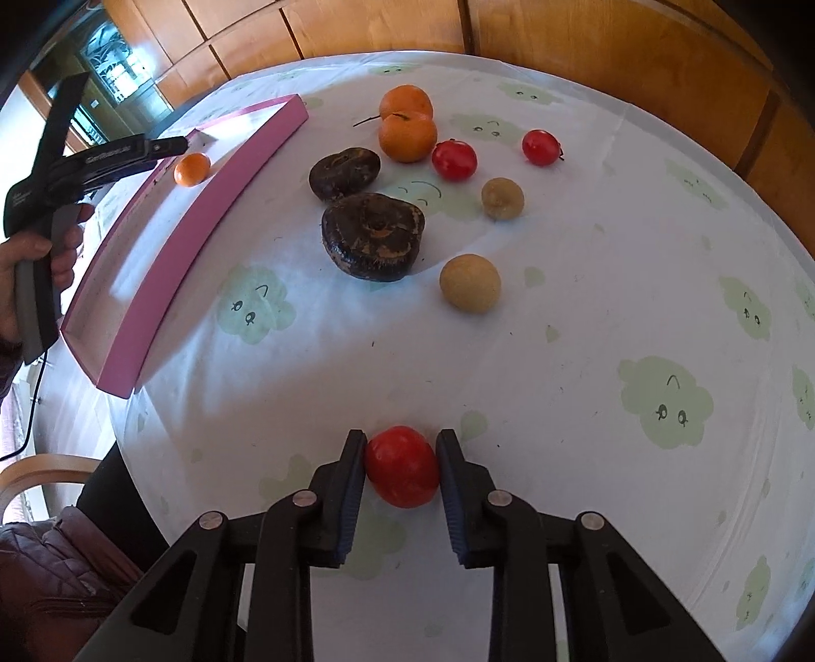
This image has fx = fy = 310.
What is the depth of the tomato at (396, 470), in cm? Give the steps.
True size ≈ 2.5 cm
Opposite edges: (372, 483), (434, 452)
Size in pixels = √((434 − 372)² + (483 − 452)²) = 69 px
Depth = focal length × true size ÷ size in pixels = 310 × 2.5 ÷ 69 = 11.2 cm
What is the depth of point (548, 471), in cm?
11.3
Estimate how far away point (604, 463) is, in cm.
10.8
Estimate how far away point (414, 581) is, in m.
0.105
